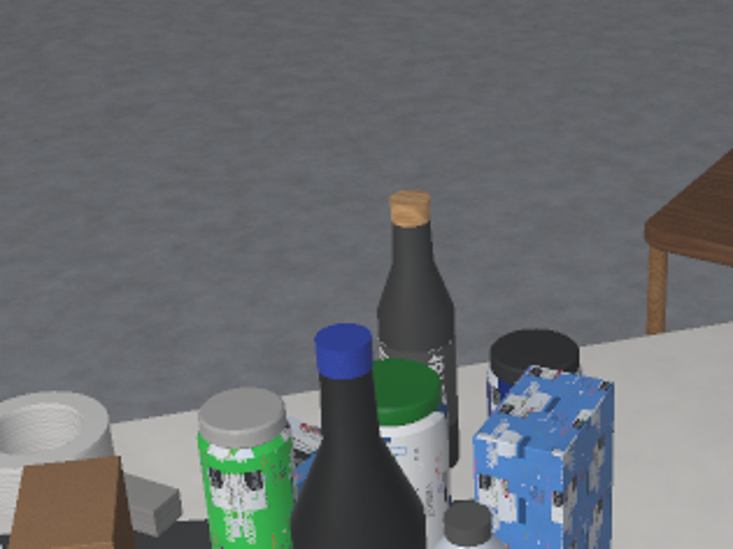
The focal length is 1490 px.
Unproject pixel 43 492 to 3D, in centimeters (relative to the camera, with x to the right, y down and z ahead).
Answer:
(-22.1, 14.9, 102.8)

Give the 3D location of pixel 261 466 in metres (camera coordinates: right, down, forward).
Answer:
(-0.070, 0.129, 0.997)

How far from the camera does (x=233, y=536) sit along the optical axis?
3.354ft

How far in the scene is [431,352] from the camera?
44.71 inches

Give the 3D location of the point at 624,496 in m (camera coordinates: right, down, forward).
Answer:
(0.201, 0.173, 1.143)

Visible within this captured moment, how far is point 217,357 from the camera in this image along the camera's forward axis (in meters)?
2.762

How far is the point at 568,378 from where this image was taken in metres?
1.018

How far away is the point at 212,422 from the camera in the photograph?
0.998 metres

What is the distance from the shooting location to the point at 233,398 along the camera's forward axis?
3.356 feet

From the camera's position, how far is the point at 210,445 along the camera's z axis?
1002mm

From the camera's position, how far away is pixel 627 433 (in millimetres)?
1222

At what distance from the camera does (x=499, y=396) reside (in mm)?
1073
